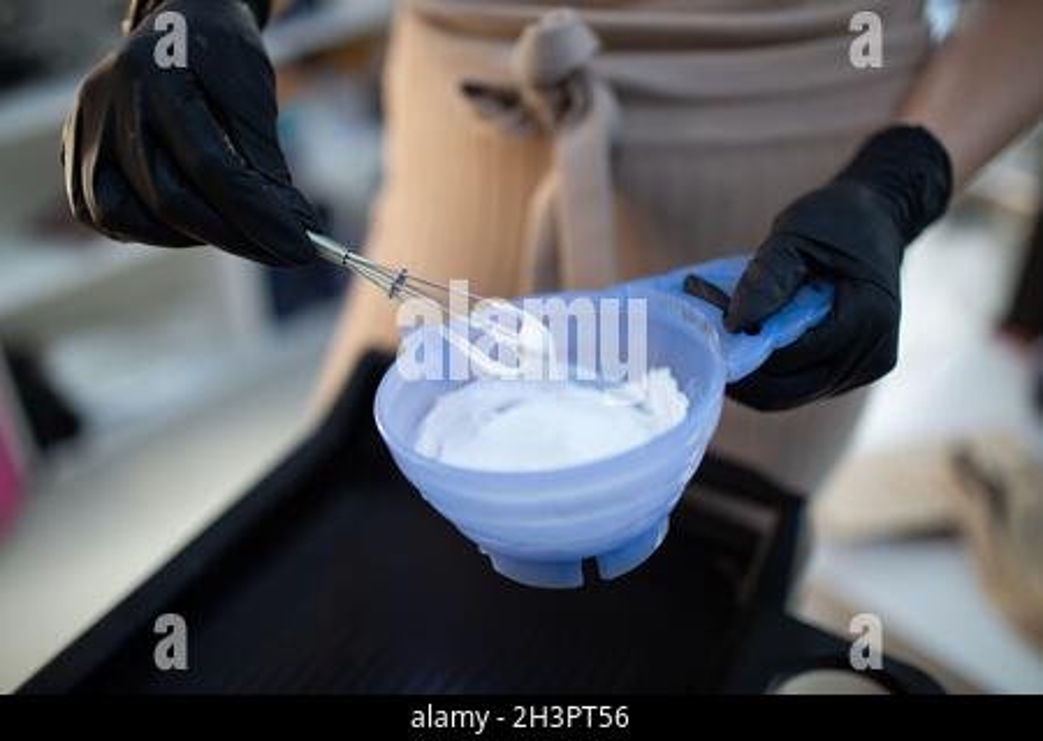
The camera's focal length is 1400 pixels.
**the blue plastic mixing bowl near x=608, y=487 broader than 20 centimetres
Write 1 for yes and 0 for no.**
0

**How far away does the black tray near x=446, y=605 sit from the point where this was shot? In centimetres, please.**
62.2

